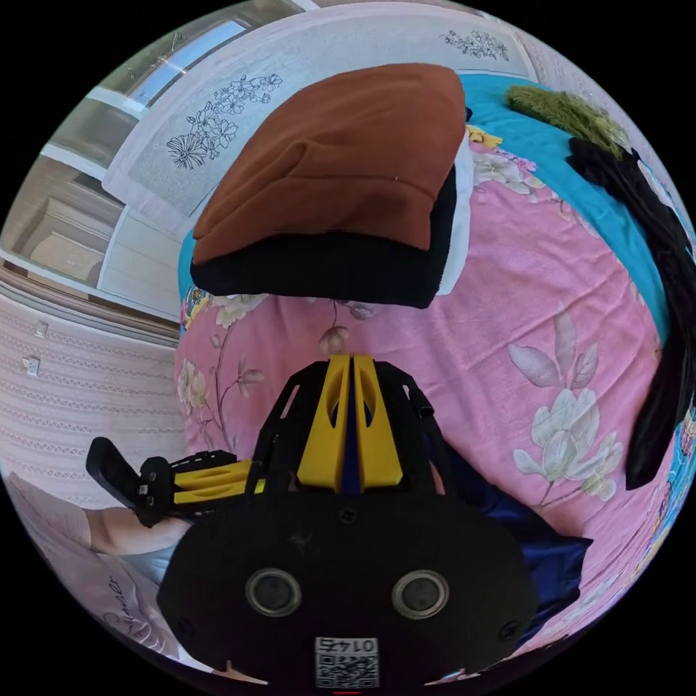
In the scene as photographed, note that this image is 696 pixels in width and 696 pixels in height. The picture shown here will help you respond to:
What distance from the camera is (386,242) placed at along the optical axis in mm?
122

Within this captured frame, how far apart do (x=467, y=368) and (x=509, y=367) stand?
0.121ft

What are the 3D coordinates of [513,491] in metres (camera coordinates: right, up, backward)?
(0.144, -0.122, -0.113)

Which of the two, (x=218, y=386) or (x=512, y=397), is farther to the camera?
(x=218, y=386)

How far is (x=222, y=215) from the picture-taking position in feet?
0.459

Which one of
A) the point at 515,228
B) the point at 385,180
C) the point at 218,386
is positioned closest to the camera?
the point at 385,180

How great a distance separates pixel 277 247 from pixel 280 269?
20mm

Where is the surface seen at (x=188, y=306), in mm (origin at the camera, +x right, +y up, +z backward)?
(-411, 112, -433)

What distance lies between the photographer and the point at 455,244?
16.3cm

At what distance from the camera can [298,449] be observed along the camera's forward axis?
65mm

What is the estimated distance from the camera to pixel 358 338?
7.88 inches

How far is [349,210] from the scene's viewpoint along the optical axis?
10.6cm

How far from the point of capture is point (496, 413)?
136 mm

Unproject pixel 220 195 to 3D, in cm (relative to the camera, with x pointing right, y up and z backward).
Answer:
(-13.2, 15.9, -15.4)

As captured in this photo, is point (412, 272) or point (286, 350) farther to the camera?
point (286, 350)

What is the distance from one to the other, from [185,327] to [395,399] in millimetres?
539

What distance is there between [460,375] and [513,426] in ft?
0.213

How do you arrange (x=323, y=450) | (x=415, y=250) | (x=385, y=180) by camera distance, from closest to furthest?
(x=323, y=450) → (x=385, y=180) → (x=415, y=250)

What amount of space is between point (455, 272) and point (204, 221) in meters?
0.256

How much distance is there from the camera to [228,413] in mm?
258

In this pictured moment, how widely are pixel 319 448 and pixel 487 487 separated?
6.37 inches

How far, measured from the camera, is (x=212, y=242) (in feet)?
0.513

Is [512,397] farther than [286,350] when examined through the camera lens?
No
